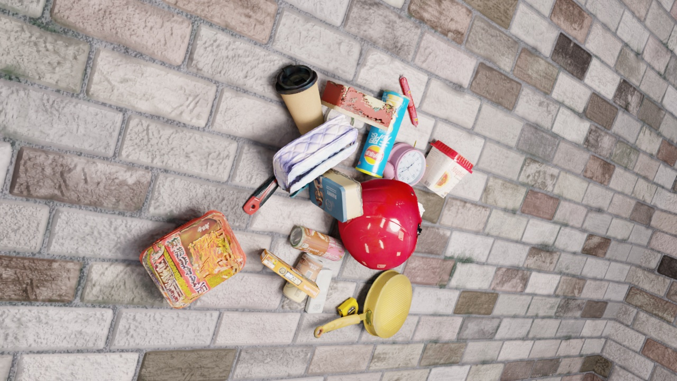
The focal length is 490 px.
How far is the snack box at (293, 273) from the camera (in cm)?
113.9
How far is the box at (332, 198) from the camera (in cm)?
111.5
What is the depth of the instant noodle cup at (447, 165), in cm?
135.3
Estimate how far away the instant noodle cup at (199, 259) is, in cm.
101.9
